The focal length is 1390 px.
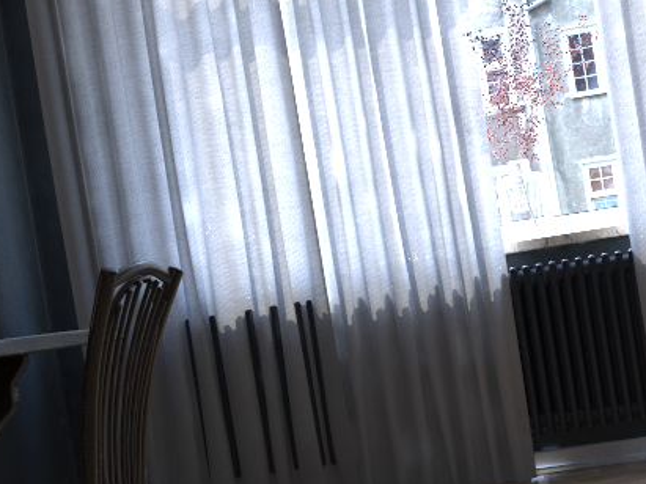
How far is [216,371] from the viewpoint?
5.11m

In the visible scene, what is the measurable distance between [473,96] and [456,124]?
0.40ft

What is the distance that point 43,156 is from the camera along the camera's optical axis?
5440 mm

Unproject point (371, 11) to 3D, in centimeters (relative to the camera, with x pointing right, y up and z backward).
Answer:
(17, 80, -490)

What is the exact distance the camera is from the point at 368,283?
4.89 metres

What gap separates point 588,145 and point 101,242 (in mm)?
1834

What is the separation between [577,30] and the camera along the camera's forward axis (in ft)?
16.9

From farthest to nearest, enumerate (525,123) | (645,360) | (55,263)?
(55,263) → (525,123) → (645,360)

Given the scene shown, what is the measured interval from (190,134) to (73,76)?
1.68ft

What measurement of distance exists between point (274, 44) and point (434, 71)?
1.99 ft

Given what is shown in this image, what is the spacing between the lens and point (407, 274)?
4.90 metres

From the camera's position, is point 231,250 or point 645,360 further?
point 231,250

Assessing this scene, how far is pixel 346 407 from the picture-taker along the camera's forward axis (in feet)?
16.2

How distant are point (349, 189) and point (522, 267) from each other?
67 centimetres

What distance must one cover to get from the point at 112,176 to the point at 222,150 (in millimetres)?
416

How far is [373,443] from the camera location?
16.1 feet

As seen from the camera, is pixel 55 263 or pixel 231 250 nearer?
pixel 231 250

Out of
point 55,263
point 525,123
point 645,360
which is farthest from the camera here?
point 55,263

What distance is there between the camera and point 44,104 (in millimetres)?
5232

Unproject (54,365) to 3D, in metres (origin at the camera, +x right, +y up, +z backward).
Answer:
(-1.02, -0.48, -5.41)

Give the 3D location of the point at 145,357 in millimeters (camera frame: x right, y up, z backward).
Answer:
(-312, -205, -2486)

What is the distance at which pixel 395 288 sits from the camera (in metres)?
4.87
